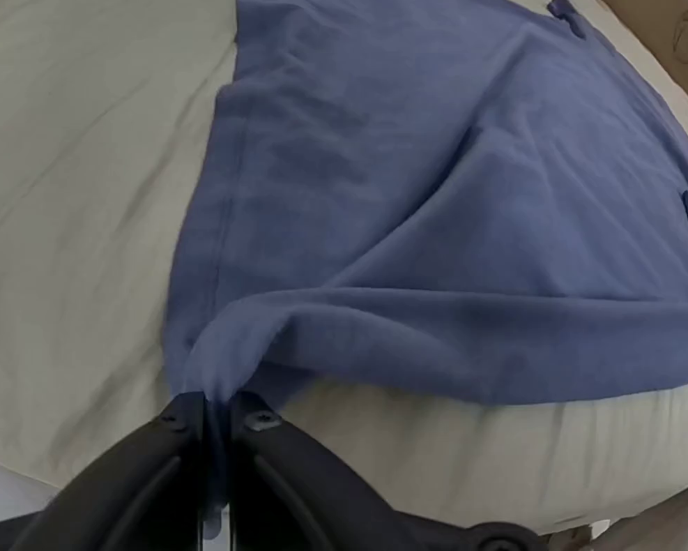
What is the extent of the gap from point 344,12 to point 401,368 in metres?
0.27

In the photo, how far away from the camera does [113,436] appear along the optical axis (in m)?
0.11

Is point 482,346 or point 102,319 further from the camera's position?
point 482,346

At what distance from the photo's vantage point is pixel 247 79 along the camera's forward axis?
20.4 cm

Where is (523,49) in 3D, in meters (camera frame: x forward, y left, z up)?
(0.335, -0.194, 0.208)

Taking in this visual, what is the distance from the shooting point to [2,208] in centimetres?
12.7

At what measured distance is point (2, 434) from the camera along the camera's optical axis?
96mm

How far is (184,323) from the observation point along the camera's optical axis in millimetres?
135

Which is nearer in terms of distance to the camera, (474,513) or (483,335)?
(474,513)

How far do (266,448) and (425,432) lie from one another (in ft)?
0.29

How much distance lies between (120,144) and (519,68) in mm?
333

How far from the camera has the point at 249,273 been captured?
15.2cm

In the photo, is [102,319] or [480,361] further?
[480,361]

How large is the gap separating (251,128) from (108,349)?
12.8 cm

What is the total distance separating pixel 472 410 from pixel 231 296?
0.11 metres

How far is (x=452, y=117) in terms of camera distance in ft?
0.78

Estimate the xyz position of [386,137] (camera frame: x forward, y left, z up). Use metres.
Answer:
(0.211, -0.026, 0.074)

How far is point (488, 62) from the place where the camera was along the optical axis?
29.5 cm

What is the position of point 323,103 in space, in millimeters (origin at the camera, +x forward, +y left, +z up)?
(210, 8, 95)

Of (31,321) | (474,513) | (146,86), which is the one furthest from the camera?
(146,86)

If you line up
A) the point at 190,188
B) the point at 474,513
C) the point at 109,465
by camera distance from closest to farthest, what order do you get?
the point at 109,465
the point at 474,513
the point at 190,188

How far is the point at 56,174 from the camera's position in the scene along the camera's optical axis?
144 millimetres
